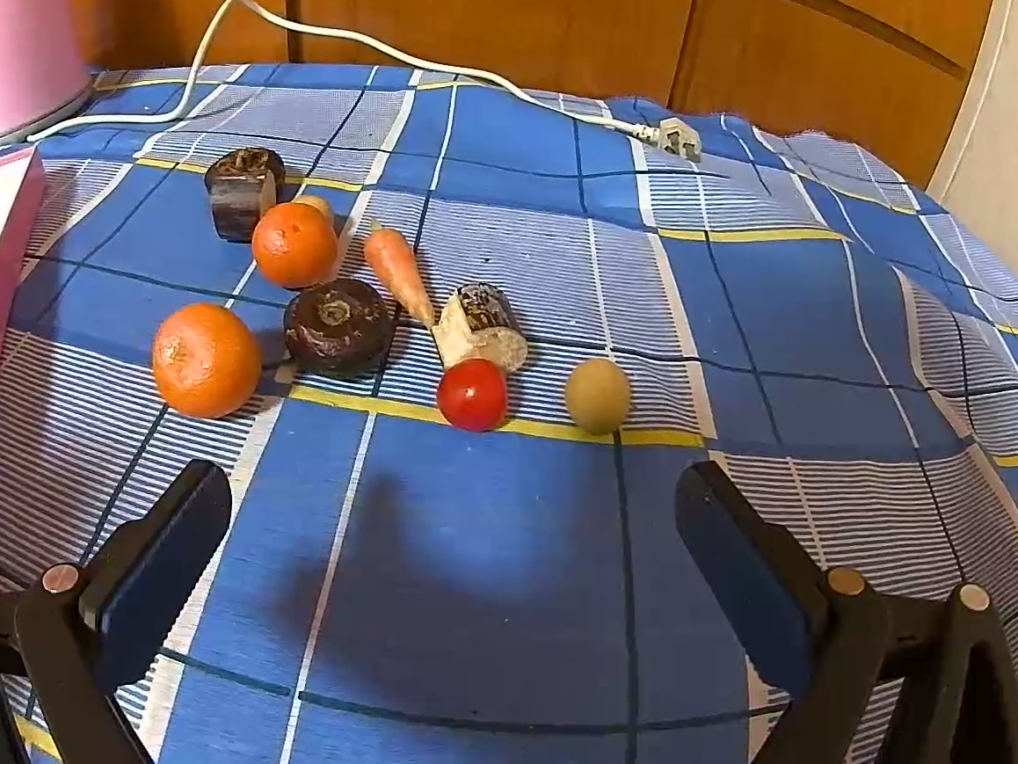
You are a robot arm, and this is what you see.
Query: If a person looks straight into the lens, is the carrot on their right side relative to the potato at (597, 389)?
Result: Yes
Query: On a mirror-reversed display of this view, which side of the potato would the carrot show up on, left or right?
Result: Right
